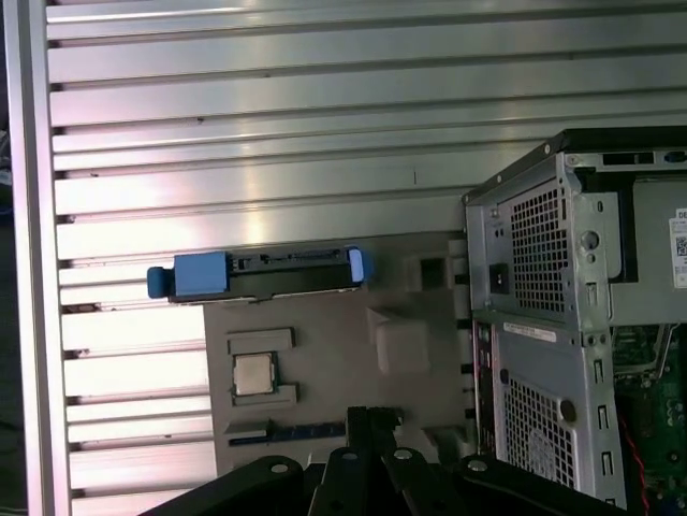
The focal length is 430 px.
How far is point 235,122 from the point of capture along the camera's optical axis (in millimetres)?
384

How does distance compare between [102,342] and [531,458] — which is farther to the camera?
[102,342]

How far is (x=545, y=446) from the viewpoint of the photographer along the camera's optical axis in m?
0.250

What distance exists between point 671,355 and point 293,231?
1.134ft

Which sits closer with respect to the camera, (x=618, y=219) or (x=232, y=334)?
(x=618, y=219)

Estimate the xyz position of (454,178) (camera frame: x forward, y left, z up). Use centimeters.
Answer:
(38.6, -10.3, 7.6)

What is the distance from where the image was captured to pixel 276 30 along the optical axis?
1.273ft

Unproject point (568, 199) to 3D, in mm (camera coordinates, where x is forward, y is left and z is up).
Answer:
(213, -114, 32)

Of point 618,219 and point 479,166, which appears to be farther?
point 479,166

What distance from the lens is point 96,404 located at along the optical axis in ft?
1.218

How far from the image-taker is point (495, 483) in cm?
10.0

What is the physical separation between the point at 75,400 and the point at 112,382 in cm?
3.7

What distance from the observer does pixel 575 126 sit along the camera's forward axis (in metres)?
0.392

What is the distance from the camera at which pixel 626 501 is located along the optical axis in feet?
0.687

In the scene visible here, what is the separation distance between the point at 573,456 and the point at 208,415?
0.933ft

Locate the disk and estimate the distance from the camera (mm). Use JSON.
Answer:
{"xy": [257, 273], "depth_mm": 223}

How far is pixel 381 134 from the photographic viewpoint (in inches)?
15.20

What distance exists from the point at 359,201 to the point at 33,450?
1.172ft
